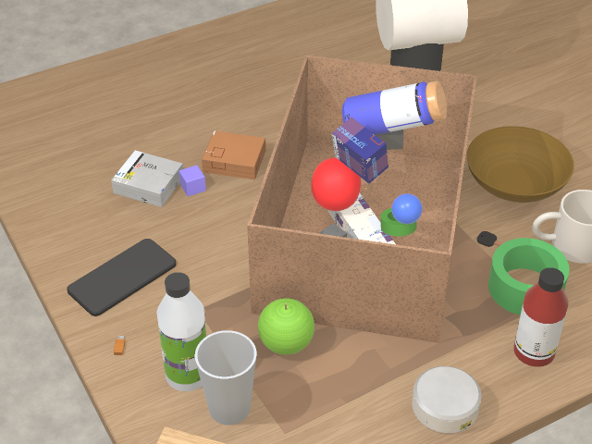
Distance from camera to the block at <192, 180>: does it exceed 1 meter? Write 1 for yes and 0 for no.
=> 1
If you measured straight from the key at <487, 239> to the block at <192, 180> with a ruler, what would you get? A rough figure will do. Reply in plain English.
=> roughly 0.5 meters
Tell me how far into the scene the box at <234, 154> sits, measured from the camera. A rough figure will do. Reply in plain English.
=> 1.7 meters or so.
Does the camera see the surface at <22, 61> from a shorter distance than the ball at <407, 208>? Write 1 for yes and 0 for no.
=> 0
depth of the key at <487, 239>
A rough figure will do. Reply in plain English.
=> 1.6 meters from the camera.
